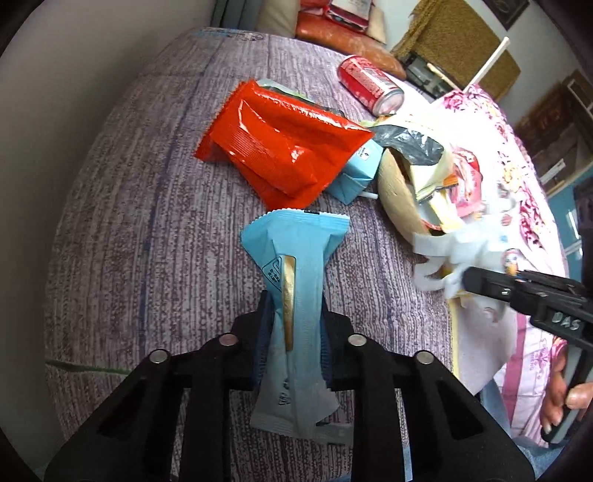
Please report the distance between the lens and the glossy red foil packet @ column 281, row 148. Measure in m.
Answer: 0.114m.
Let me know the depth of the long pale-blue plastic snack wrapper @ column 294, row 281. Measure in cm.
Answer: 10.1cm.
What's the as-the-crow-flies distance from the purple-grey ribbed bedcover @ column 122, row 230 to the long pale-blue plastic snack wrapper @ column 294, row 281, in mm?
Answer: 111mm.
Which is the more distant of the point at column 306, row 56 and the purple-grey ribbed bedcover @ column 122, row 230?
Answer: The point at column 306, row 56.
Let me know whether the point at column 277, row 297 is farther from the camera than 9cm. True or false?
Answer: True.
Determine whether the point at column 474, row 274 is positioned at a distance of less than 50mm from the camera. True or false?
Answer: False.
